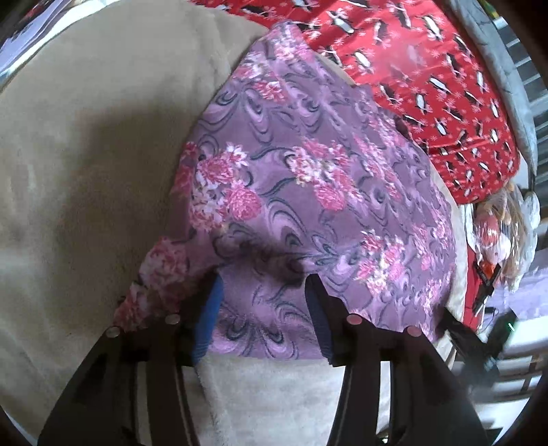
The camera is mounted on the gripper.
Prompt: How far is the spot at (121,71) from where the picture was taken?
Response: The depth is 11.8 centimetres.

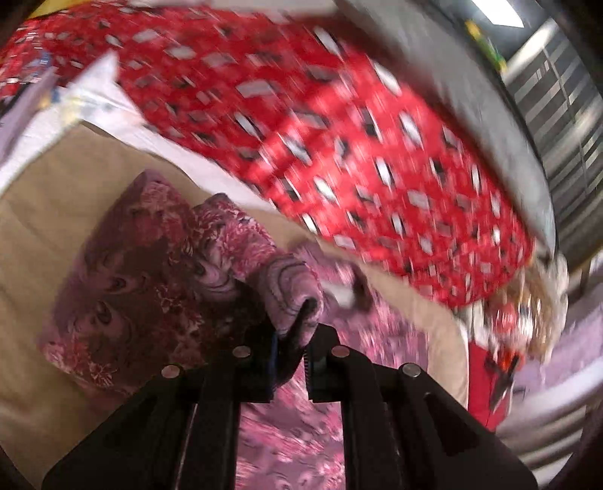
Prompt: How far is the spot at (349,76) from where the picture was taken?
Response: The depth is 22.5 centimetres.

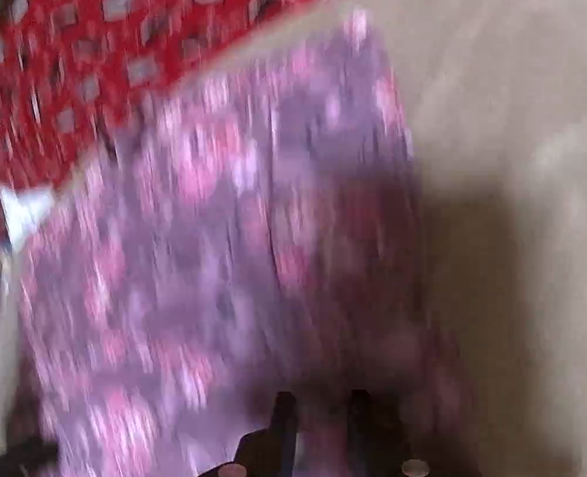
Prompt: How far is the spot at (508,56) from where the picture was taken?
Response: The depth is 14.6 centimetres.

